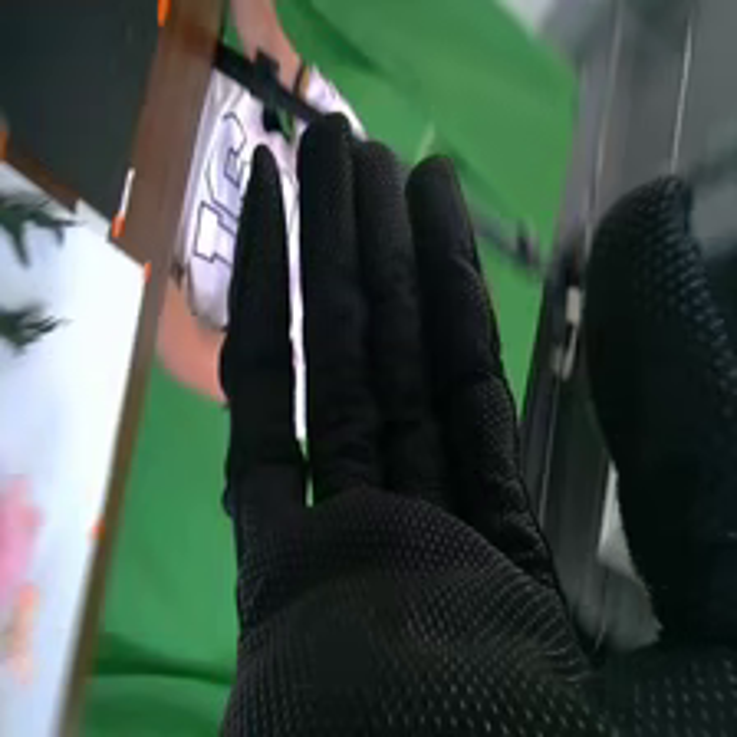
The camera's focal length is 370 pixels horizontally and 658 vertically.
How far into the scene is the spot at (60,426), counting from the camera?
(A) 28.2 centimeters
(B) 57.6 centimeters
A
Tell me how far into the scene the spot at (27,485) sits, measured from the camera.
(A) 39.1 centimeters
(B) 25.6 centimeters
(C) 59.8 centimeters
B
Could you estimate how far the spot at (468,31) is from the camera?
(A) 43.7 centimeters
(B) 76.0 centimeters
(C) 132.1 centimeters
C
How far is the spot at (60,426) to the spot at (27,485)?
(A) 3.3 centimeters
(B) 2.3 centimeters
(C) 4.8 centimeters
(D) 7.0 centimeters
A
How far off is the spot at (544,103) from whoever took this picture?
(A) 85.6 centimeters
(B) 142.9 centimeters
B
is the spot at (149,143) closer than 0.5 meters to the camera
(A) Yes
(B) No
A
